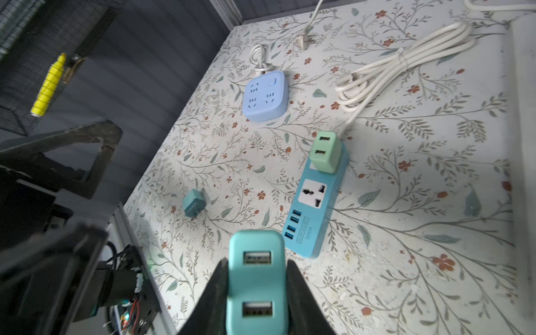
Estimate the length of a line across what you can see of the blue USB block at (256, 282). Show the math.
Physical size ≈ 2.4 cm
Edge pixels: (228, 282), (285, 282)
Size in the image = 285 - 228 = 57 px
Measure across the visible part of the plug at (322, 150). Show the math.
Physical size ≈ 3.9 cm
Edge pixels: (312, 147), (340, 155)
Size in the image = √((340 - 312)² + (155 - 147)²) = 29 px
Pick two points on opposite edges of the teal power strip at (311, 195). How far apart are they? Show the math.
Physical size ≈ 5.4 cm
Edge pixels: (296, 191), (334, 203)
Size in the image = √((334 - 296)² + (203 - 191)²) = 40 px
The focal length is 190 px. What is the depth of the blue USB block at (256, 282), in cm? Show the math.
Distance = focal length × physical size / size in the image = 190 × 2.4 / 57 = 8.0 cm
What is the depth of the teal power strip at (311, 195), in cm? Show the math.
Distance = focal length × physical size / size in the image = 190 × 5.4 / 40 = 25.6 cm
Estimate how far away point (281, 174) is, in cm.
34.1
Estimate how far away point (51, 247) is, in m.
0.077
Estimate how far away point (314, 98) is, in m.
0.366
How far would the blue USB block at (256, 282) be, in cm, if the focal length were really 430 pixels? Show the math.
Distance = focal length × physical size / size in the image = 430 × 2.4 / 57 = 18.1 cm
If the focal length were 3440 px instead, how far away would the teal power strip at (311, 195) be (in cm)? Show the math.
Distance = focal length × physical size / size in the image = 3440 × 5.4 / 40 = 464.4 cm
